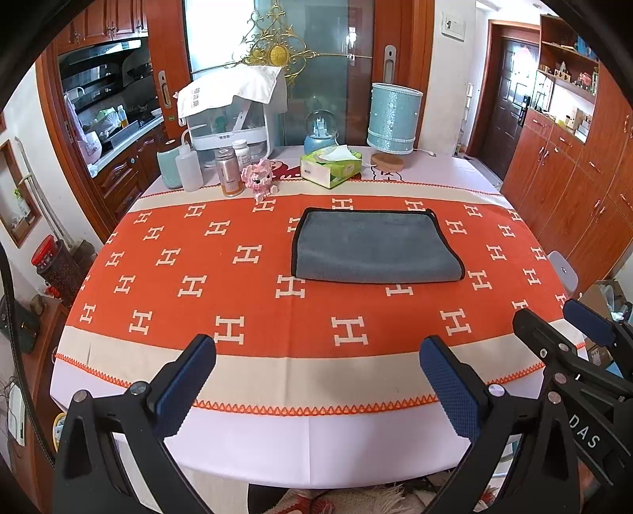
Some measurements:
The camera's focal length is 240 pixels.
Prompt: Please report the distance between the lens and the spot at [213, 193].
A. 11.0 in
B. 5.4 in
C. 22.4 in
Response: C.

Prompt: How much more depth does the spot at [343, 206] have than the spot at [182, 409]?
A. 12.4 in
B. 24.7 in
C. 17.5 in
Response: C.

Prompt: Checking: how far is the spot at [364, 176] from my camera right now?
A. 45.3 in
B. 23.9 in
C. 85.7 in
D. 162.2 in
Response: B.

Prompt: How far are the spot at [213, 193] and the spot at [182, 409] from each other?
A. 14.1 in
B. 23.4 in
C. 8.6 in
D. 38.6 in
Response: B.

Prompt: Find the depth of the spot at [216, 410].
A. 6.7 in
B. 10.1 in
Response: B.

